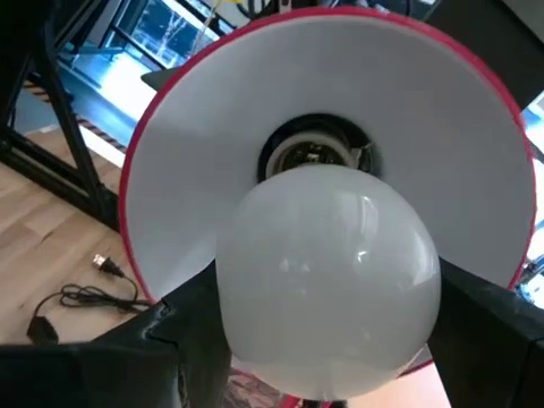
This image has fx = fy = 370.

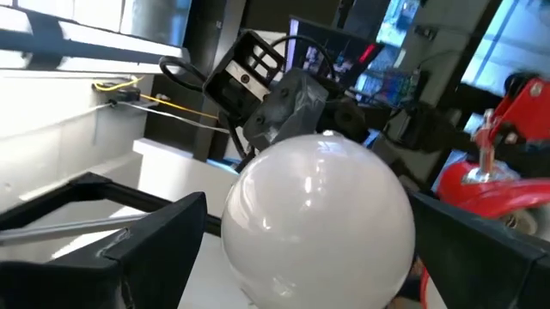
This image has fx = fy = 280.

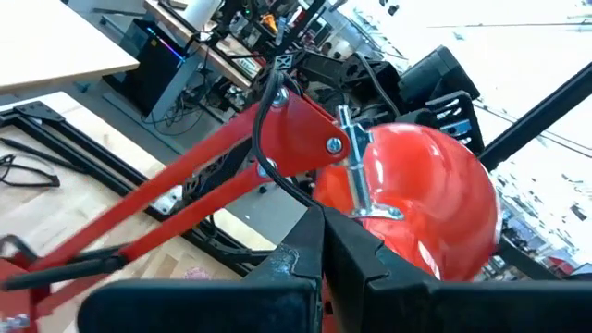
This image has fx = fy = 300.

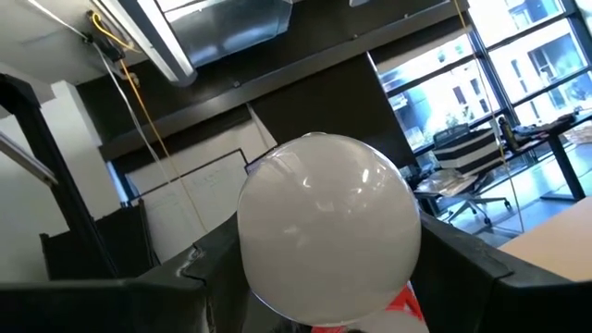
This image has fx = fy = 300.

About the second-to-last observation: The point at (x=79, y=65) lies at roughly 33.0 inches from the camera.
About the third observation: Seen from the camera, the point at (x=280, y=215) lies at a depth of 108.7 inches.
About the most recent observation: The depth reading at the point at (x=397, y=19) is 147.2 inches.
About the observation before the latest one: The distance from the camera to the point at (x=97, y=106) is 80.0 inches.
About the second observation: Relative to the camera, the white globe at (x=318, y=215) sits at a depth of 3.1 inches.
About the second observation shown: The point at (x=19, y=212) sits 19.1 inches from the camera.
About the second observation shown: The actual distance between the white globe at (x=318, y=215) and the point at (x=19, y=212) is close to 24.8 inches.
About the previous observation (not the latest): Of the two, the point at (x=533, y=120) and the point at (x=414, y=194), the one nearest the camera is the point at (x=414, y=194).
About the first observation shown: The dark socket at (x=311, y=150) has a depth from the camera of 5.7 inches.
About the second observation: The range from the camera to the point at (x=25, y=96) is 74.0 inches.
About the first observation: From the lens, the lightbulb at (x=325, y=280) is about 3.0 inches away.
